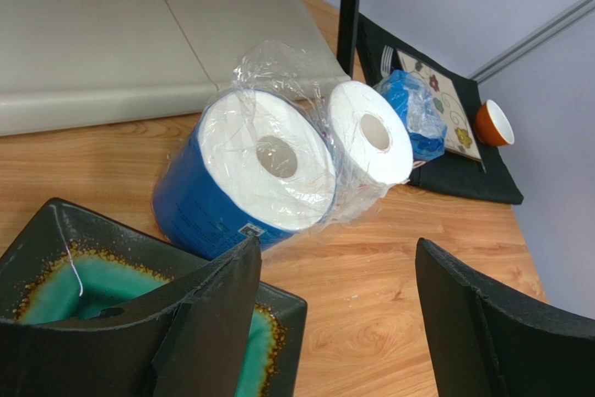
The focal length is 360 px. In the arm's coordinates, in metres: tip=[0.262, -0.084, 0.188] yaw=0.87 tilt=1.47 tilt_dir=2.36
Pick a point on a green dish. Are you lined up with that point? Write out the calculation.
Green dish: pixel (90, 281)
Going straight down, the gripper lands at: (180, 326)
Offset right in the picture ≈ -0.068 m
Offset up in the picture ≈ 0.014 m
Picture right, in the arm's axes = (cos(yaw), sin(yaw)) = (cos(0.87), sin(0.87)) = (0.645, 0.764)
Picture up, in the arm's axes = (-sin(yaw), cos(yaw)) = (-0.764, 0.645)
Move = offset right × picture right + offset up × picture up = -0.068 × (0.645, 0.764) + 0.014 × (-0.764, 0.645) = (-0.055, -0.043) m
New position = tip + move = (0.262, -0.084) + (-0.055, -0.043) = (0.207, -0.127) m
Length of the move = √((-0.055)² + (-0.043)²) = 0.070 m
Lined up (within 0.02 m)? 0.070 ≥ 0.02, so no
